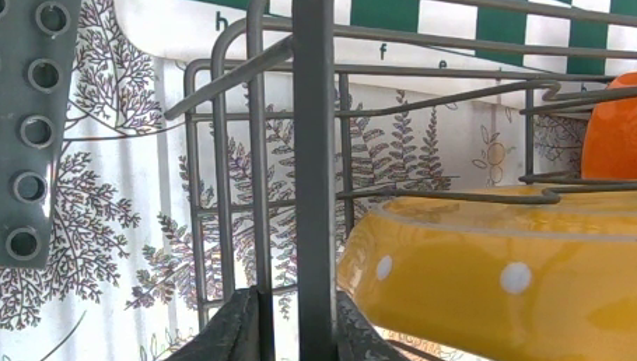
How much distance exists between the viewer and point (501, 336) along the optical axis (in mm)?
121

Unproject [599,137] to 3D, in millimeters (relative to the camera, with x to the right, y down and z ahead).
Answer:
(138, -21, 301)

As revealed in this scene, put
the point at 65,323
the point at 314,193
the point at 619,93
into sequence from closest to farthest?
the point at 314,193 < the point at 65,323 < the point at 619,93

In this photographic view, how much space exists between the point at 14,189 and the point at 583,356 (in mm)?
148

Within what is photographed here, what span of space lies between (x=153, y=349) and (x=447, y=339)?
0.116 meters

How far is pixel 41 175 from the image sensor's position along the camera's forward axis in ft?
0.556

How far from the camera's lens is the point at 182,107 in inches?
7.40

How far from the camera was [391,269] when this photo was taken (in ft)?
0.457

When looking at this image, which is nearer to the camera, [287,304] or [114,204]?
[114,204]

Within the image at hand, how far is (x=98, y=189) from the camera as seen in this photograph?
19.1cm

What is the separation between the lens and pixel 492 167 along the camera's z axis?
0.990 feet

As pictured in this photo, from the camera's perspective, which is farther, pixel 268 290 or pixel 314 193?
pixel 268 290

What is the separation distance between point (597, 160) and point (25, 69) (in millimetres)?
258

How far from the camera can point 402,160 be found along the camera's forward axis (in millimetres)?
267

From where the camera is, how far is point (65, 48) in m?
0.174

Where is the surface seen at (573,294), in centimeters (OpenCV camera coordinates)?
(5.0, 2.2, 11.7)

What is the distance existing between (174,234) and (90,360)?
0.163ft

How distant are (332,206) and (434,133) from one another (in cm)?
18.3

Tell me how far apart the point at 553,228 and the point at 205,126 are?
0.125 metres

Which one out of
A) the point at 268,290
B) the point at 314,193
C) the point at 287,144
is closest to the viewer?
the point at 314,193

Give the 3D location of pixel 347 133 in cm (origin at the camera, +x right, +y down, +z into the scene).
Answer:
(1.2, -1.9, 24.8)

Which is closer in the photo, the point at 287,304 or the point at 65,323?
the point at 65,323

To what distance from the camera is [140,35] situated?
195 mm
